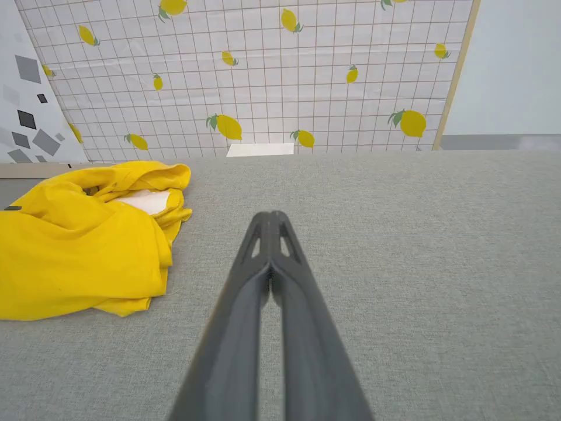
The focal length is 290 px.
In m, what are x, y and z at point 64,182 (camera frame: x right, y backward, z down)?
(-0.216, -0.266, -0.028)

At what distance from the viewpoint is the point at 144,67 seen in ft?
2.659

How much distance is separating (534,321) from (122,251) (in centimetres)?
33.2

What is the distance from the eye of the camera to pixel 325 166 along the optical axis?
41.7 cm

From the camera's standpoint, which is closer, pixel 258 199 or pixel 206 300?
pixel 206 300

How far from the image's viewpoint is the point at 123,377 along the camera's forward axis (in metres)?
0.200

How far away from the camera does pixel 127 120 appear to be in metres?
0.918

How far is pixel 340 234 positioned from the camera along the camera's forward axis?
29.7 centimetres

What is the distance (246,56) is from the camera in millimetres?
790

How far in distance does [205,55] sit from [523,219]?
0.814 metres

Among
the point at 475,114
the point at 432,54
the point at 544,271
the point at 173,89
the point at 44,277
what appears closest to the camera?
the point at 44,277

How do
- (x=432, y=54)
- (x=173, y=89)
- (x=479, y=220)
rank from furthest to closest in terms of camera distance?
(x=173, y=89) > (x=432, y=54) > (x=479, y=220)

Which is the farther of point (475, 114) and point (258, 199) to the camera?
point (475, 114)

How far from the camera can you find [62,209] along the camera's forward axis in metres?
0.251

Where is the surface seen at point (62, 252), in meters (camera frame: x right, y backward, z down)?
(-0.188, -0.230, 0.037)

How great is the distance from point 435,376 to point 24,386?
11.64 inches

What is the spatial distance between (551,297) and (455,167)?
209 millimetres

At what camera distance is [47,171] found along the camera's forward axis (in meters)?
1.050

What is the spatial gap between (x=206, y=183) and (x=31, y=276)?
8.58 inches

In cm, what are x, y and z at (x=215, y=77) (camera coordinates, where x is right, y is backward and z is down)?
(-19.4, -82.8, -40.0)

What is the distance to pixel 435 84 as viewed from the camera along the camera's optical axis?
0.826 meters

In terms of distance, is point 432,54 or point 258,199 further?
point 432,54

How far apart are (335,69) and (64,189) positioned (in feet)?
2.502
